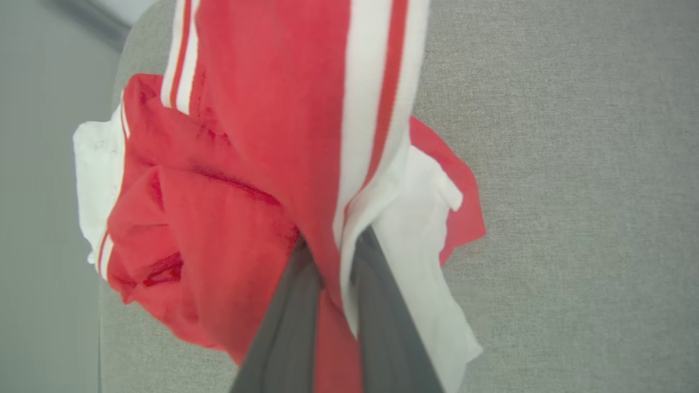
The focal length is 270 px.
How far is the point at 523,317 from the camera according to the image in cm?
17.8

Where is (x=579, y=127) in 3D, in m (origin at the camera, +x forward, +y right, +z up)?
(0.195, 0.174, 0.045)

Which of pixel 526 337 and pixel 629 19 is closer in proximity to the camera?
pixel 526 337

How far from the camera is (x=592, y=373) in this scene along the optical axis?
0.173 m

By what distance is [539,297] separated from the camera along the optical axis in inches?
7.06

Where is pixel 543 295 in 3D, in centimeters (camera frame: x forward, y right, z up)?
(18.0, 13.4, -7.5)

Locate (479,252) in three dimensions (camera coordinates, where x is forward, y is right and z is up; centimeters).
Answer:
(18.5, 9.1, -4.6)

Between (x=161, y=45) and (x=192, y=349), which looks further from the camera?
(x=161, y=45)

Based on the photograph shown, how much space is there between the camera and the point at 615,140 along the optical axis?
0.192 metres

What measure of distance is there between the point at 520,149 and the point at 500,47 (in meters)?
0.087

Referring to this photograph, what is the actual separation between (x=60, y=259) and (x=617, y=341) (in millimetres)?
675

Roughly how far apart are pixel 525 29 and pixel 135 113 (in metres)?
0.316

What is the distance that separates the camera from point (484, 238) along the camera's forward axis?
0.186 metres

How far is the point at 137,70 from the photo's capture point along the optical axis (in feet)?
0.774

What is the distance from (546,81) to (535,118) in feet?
0.110

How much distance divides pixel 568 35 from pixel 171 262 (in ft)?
1.171

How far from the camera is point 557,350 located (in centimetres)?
17.5

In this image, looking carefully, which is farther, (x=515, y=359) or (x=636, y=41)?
(x=636, y=41)

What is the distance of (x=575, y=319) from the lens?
177 mm

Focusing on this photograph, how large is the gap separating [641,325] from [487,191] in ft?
0.479

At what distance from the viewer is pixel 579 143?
193 mm
